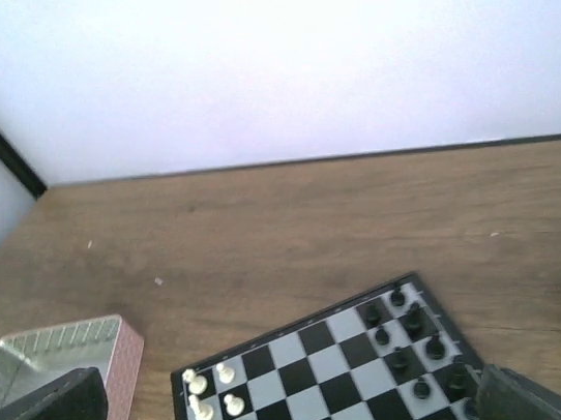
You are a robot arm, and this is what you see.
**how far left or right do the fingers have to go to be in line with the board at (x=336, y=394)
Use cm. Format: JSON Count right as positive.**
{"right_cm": 4.4}

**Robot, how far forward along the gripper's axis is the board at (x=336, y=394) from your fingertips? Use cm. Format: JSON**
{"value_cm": 20.3}

